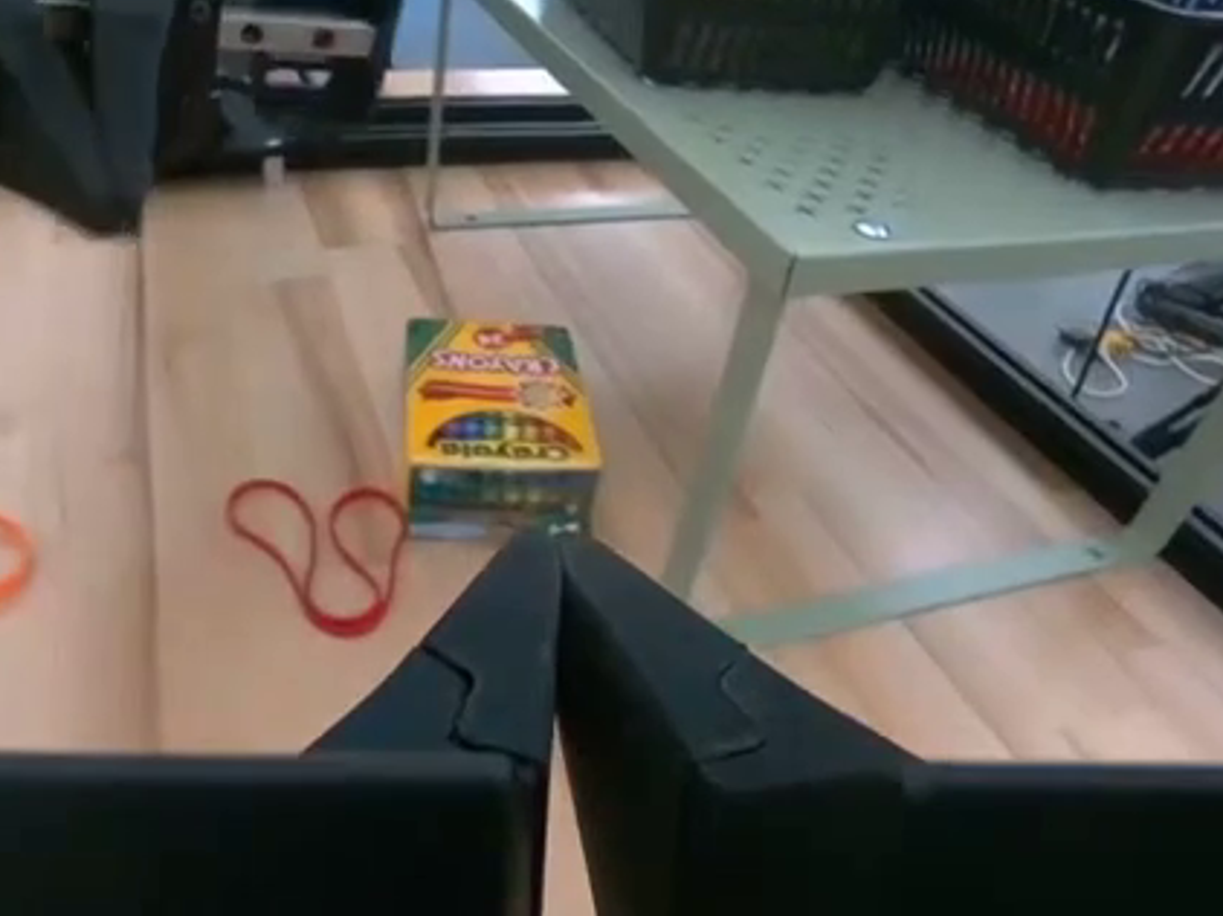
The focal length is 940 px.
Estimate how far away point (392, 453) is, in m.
0.385
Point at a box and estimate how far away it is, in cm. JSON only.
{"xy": [499, 415], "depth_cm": 36.9}
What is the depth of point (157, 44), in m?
0.199
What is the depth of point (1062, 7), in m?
0.272
